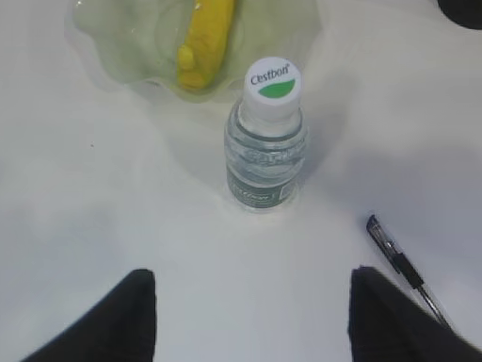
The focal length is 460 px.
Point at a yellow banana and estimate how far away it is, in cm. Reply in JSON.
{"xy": [201, 52], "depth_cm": 40.9}
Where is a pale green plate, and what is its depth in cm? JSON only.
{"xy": [135, 10], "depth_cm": 46.8}
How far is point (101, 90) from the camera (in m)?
0.451
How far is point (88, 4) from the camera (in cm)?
42.7
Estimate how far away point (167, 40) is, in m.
0.469
